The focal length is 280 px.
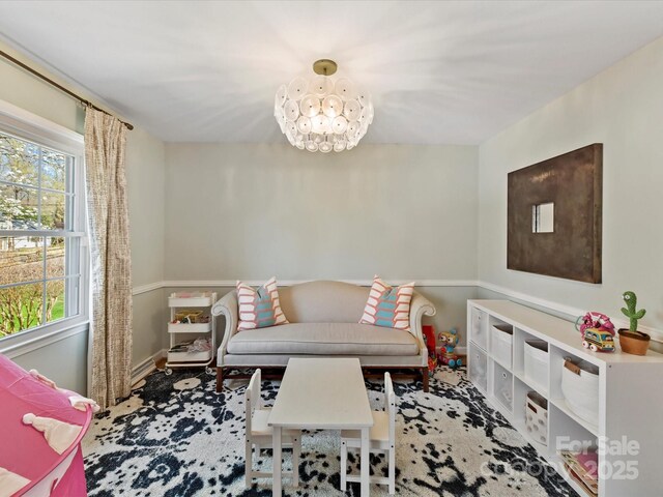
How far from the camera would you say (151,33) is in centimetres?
156

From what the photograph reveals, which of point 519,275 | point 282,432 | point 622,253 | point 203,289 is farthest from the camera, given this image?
point 203,289

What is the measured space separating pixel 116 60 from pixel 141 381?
2628 mm

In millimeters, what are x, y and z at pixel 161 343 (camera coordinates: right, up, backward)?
(-1934, -1076, -3219)

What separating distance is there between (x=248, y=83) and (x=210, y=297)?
6.84ft

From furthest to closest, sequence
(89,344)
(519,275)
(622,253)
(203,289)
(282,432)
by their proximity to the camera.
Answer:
(203,289) → (519,275) → (89,344) → (622,253) → (282,432)

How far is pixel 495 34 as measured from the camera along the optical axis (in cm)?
155

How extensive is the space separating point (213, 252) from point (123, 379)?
146 centimetres

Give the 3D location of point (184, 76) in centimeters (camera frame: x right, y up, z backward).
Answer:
(-101, 119, -195)

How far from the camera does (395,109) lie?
2439mm

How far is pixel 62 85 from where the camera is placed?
2.04 metres

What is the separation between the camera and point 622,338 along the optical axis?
152 cm

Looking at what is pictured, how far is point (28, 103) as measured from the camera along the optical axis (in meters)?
1.82

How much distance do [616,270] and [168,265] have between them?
13.1ft

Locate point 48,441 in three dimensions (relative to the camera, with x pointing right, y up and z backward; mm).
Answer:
(-763, -521, -764)

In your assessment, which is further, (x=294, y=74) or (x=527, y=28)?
(x=294, y=74)

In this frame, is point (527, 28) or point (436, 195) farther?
point (436, 195)

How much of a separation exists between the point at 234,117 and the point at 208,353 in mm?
2358

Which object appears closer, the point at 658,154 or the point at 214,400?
the point at 658,154

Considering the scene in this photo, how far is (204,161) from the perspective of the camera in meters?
3.28

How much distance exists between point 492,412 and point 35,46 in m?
3.96

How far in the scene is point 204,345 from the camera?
297 centimetres

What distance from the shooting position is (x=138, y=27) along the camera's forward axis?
4.98ft
